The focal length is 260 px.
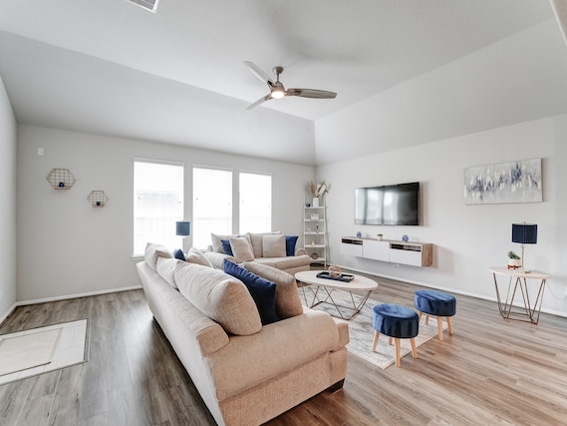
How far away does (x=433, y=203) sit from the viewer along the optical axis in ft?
16.4

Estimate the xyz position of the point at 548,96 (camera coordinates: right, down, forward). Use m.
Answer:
(3.46, -1.52, 3.47)

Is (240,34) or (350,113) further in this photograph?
(350,113)

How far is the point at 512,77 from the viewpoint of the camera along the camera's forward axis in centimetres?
335

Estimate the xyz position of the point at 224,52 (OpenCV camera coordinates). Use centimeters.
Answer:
(-68, -185, 293)

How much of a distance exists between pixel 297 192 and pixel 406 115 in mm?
3379

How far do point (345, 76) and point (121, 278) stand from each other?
4.97 metres

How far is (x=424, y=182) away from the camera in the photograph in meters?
5.13

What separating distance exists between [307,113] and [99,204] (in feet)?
13.4

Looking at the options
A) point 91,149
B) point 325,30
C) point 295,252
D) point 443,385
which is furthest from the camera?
point 295,252

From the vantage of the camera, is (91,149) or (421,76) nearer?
(421,76)

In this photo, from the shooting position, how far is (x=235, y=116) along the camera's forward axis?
4.65m

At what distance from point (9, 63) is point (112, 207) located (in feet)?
7.50

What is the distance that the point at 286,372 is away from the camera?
1.73 meters

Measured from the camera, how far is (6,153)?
10.8 feet

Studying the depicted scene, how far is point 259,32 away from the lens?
8.63ft

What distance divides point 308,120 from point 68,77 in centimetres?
389

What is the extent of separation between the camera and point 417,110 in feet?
14.1

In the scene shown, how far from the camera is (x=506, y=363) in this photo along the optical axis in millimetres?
2474

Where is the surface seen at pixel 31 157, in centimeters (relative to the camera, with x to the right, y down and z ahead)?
(-393, -87, 385)

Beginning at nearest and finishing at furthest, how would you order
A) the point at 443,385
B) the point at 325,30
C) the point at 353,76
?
the point at 443,385 → the point at 325,30 → the point at 353,76

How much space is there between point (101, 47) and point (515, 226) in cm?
557

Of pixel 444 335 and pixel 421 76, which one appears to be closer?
pixel 444 335
